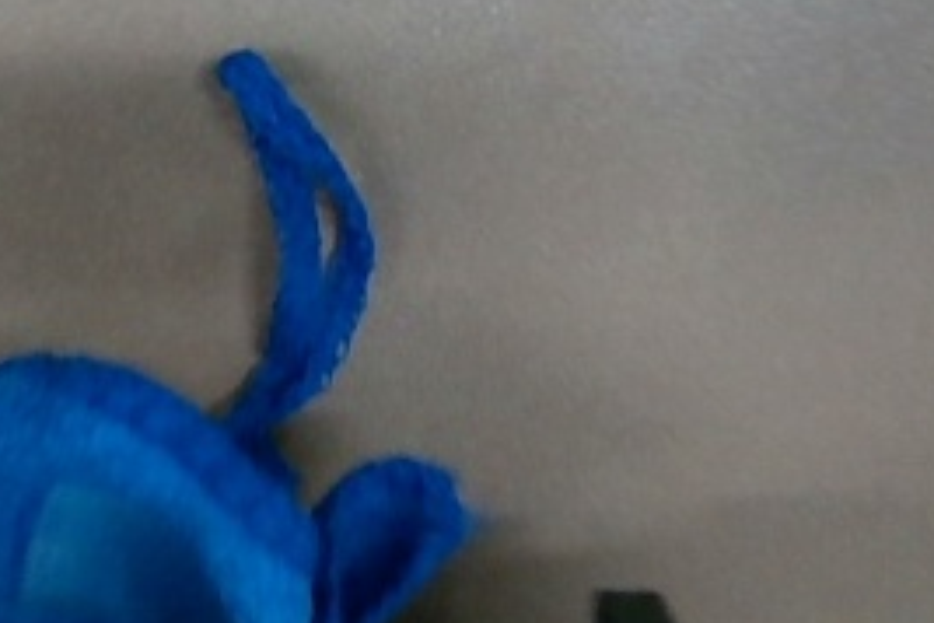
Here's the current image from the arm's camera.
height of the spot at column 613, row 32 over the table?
Approx. 0 mm.

